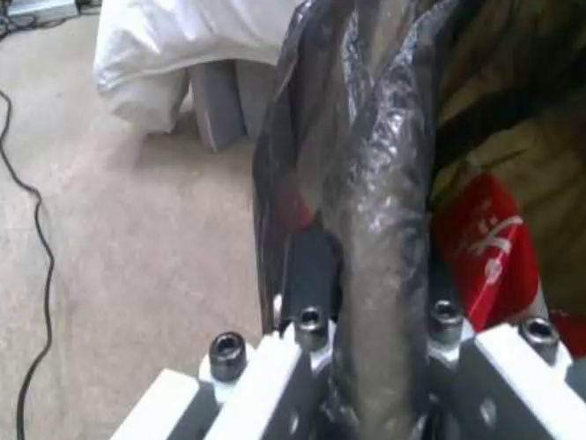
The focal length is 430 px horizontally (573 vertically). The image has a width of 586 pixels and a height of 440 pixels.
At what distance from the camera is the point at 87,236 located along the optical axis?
88.2 cm

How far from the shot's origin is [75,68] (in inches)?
55.84

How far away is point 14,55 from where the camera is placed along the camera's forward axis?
1526 mm

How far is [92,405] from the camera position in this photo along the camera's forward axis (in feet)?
2.099

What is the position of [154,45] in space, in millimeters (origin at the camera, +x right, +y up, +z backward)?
(-274, 261, -868)

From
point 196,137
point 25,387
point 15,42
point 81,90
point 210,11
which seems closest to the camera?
point 25,387

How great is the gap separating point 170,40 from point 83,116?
0.481m

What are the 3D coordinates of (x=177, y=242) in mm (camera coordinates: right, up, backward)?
(-221, -33, -851)

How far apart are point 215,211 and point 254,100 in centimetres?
22.2

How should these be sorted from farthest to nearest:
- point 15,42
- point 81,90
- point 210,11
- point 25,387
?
point 15,42 → point 81,90 → point 210,11 → point 25,387

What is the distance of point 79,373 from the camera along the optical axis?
2.213ft

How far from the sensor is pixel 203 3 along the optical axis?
31.77 inches

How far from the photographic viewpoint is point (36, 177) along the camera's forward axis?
1.027 meters

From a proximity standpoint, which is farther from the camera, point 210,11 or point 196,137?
point 196,137

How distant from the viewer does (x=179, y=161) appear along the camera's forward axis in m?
1.029

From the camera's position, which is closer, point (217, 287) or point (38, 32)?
point (217, 287)

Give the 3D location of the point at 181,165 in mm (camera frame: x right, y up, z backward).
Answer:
(-257, 96, -1018)

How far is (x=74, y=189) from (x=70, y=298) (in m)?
0.282

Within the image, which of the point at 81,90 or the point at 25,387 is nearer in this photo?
the point at 25,387

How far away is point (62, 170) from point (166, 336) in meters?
0.528

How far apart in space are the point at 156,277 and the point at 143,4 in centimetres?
39.3

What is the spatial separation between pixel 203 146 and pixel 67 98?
1.666 ft

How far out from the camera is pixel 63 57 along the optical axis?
1.478 m
